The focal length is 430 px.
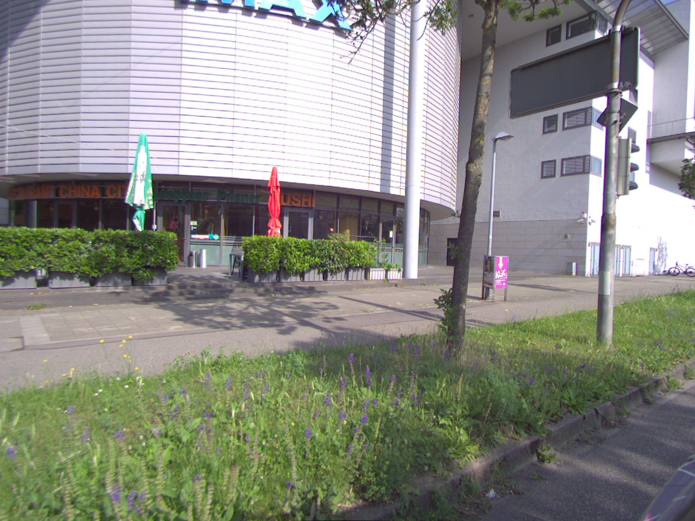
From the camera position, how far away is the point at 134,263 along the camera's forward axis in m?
10.2

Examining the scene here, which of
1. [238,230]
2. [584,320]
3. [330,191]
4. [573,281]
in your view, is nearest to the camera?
[584,320]

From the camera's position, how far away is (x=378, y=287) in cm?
1463

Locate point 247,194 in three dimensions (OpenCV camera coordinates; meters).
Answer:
(-4.02, -2.54, 17.23)

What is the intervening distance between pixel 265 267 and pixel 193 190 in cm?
660

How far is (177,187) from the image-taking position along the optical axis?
57.2 ft

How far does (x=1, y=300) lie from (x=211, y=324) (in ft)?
16.0

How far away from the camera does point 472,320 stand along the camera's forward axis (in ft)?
28.7

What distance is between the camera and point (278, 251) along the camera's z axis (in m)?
12.7

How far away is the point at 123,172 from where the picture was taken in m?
15.6

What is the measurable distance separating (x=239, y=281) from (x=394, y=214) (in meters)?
10.8

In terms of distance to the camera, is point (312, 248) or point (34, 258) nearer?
point (34, 258)

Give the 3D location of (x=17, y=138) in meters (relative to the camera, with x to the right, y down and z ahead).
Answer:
(-12.74, -4.54, 16.50)

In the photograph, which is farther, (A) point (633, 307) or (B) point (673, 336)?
(A) point (633, 307)

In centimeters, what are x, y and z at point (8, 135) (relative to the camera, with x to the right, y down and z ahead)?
(-1330, -472, 1675)

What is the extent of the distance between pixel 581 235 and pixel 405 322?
23.6m

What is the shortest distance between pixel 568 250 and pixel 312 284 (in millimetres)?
21107

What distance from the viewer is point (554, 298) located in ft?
42.5

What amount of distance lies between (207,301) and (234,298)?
106cm

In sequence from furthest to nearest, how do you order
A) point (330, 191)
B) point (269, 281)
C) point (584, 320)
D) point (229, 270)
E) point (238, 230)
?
point (330, 191) → point (238, 230) → point (229, 270) → point (269, 281) → point (584, 320)

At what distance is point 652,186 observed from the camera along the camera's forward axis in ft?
109

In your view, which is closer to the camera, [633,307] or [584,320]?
[584,320]

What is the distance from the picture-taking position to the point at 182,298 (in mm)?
10268
